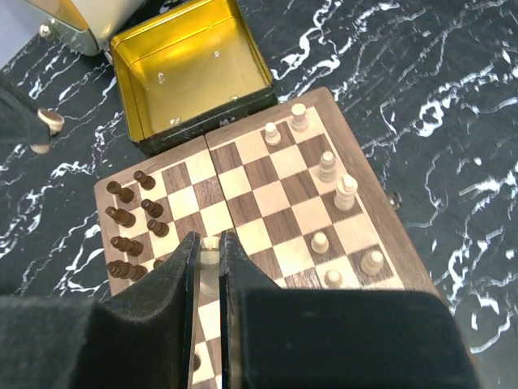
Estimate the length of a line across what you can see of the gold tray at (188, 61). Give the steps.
Real size ≈ 18.1 cm
Edges: (121, 90), (250, 35)
Size in pixels = √((250 − 121)² + (90 − 35)²) = 140 px
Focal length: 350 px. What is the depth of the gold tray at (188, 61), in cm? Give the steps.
Depth = focal length × real size / size in pixels = 350 × 18.1 / 140 = 45.3 cm
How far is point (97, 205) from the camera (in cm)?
40.1
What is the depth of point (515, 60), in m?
0.36
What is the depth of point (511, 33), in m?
0.37
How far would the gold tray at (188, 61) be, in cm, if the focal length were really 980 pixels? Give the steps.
Depth = focal length × real size / size in pixels = 980 × 18.1 / 140 = 126.7 cm
